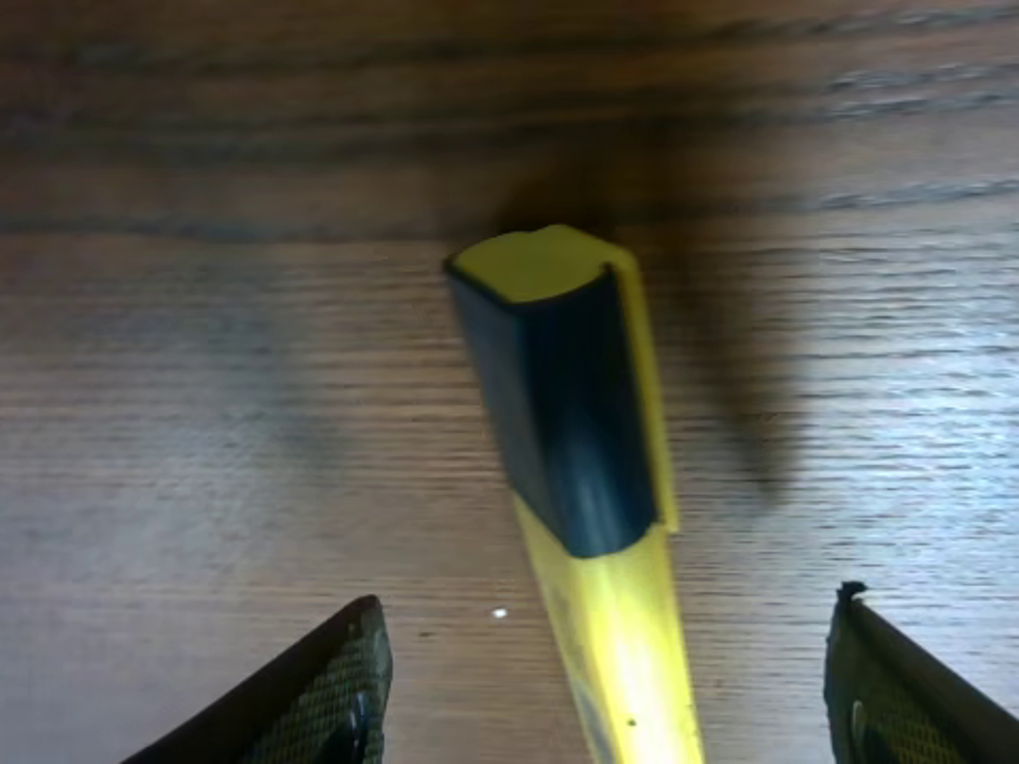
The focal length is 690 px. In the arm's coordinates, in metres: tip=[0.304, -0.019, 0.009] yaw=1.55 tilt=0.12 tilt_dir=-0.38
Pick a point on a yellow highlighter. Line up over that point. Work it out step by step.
Yellow highlighter: pixel (546, 293)
Spot straight below the gripper: (607, 632)
Error right in the picture ≈ -0.006 m
Error up in the picture ≈ 0.050 m
Picture right, in the arm's axes = (cos(yaw), sin(yaw)) = (cos(1.55), sin(1.55)) = (0.021, 1.000)
Picture up, in the arm's axes = (-sin(yaw), cos(yaw)) = (-1.000, 0.021)
Move = error right * picture right + error up * picture up = -0.006 * (0.021, 1.000) + 0.050 * (-1.000, 0.021) = (-0.050, -0.005) m
Goal = tip + move = (0.304, -0.019) + (-0.050, -0.005) = (0.254, -0.024) m
Distance to move = sqrt((-0.050)^2 + (-0.005)^2) = 0.050 m
Already lined up (within 0.02 m)? 0.050 >= 0.02, so no
